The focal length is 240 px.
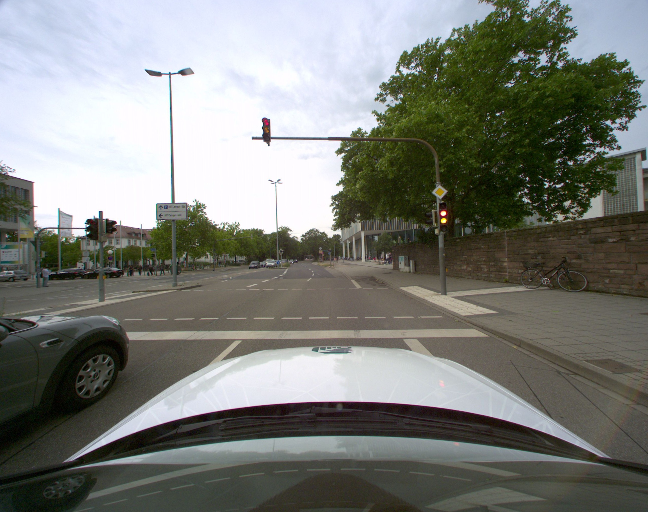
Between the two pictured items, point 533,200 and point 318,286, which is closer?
point 318,286

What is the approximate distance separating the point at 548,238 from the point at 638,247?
2376 millimetres

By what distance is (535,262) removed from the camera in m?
9.02

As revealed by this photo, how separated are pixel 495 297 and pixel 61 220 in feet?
171

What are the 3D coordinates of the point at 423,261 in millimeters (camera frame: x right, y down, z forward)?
(6987, 491, 17868)

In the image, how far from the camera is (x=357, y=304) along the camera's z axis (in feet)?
25.7

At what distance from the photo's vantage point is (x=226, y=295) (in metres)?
10.3

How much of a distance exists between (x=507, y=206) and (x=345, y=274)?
13.5m

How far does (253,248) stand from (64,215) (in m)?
40.0

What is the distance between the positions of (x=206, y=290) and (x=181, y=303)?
380 centimetres

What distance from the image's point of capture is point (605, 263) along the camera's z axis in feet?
23.5

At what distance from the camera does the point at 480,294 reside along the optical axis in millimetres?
8408

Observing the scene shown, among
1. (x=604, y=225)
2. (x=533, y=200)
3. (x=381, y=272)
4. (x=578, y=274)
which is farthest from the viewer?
(x=381, y=272)

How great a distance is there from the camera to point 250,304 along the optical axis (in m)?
8.01

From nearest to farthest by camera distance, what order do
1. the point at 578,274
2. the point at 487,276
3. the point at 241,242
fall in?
the point at 578,274 < the point at 487,276 < the point at 241,242

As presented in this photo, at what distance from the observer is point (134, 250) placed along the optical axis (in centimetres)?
5602

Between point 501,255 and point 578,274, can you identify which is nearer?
point 578,274

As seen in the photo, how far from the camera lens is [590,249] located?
24.6ft

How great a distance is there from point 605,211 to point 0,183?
66.3 metres

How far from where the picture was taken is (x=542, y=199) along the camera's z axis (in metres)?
14.9

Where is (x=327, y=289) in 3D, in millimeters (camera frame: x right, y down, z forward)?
(-45, 1671, 11608)

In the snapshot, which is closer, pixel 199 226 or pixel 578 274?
pixel 578 274

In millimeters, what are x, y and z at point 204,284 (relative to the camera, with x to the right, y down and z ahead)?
(-8130, 1920, 15904)
